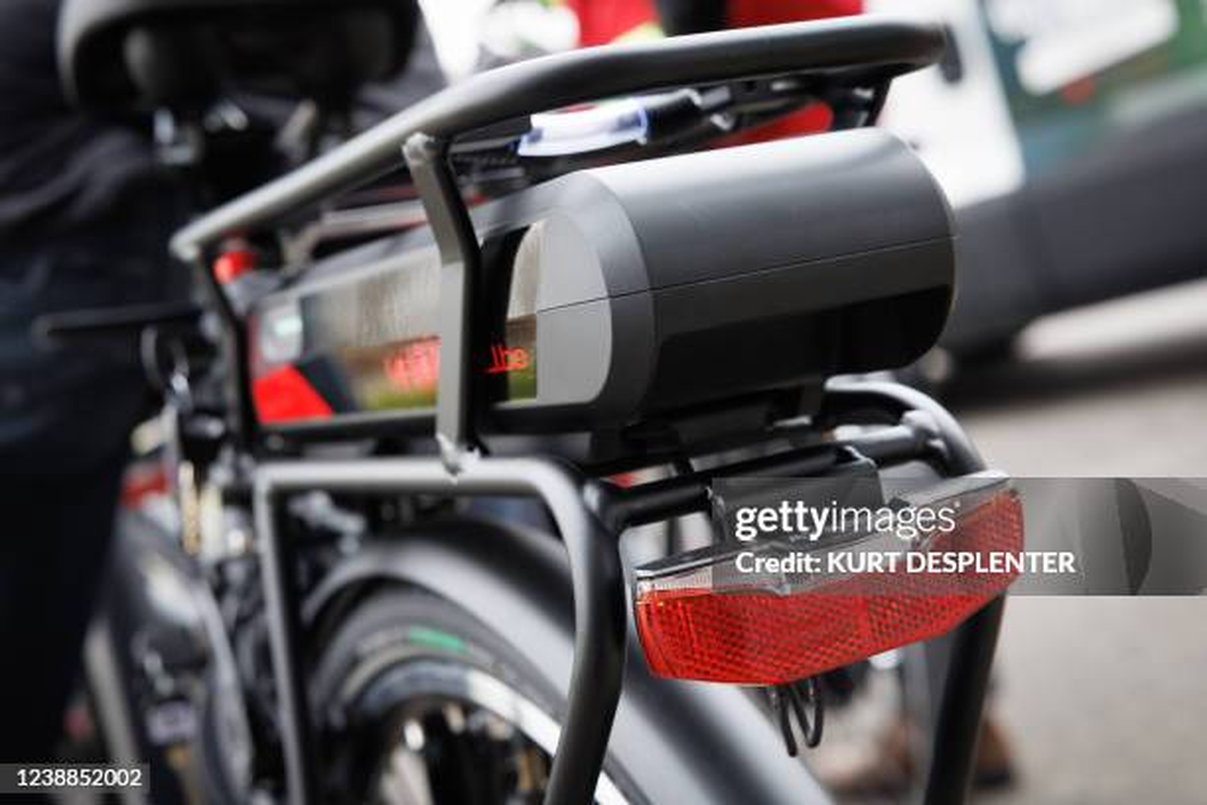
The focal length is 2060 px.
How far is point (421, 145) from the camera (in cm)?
57.8
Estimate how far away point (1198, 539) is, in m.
0.555
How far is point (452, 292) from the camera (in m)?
0.599
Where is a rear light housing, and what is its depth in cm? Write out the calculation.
Location: (829, 600)
Edges: (643, 644), (1022, 541)
Size in pixels = √((1022 − 643)² + (644 − 541)²) = 393 px
True size ≈ 10.5 cm
Distance from the camera = focal length × true size / size in pixels = 2060 × 10.5 / 393 = 55.0 cm
